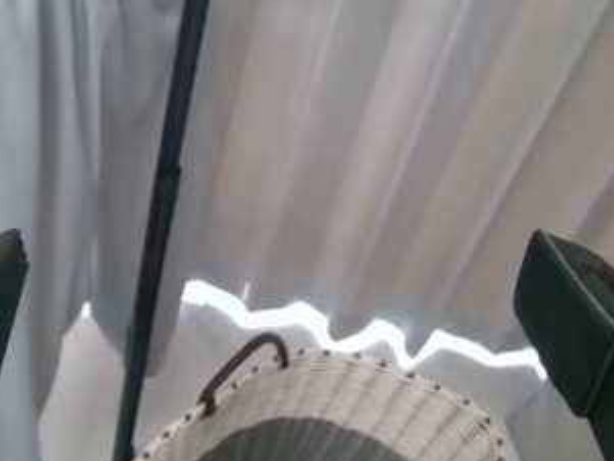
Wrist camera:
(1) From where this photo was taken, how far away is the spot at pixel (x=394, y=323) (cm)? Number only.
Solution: 171.1
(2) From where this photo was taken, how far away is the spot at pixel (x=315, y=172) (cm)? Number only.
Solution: 142.4
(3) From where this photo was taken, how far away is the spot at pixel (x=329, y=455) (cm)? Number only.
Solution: 101.5
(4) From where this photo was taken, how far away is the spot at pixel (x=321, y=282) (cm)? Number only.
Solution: 159.0
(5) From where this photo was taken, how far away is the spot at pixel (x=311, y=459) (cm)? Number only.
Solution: 102.0
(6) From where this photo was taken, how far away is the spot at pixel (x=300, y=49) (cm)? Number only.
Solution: 127.0
